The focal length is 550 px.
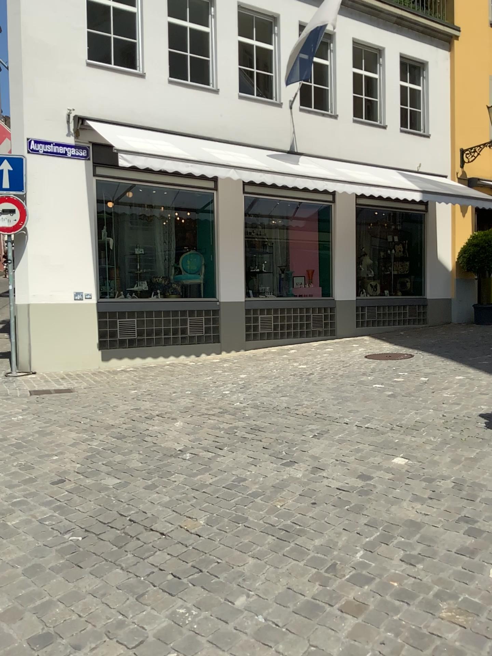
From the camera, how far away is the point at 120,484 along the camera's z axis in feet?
11.6

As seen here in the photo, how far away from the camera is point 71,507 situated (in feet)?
10.4

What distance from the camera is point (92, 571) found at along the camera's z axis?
2.47m

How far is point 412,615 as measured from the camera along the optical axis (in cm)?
214

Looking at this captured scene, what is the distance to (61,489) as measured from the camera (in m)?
3.45

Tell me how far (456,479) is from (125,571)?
7.16ft

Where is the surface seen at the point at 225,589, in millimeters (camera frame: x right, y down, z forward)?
(-92, 1123, 2326)

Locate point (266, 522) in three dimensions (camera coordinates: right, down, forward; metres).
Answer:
(0.10, 1.06, 2.94)

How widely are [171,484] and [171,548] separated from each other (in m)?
0.86

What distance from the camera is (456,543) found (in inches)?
106

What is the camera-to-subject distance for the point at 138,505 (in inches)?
126

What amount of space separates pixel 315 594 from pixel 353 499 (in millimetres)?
1006

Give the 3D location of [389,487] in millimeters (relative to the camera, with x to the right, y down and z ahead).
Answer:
(889, 1003, 3400)

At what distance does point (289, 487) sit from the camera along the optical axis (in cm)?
342

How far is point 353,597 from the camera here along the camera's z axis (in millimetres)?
2256
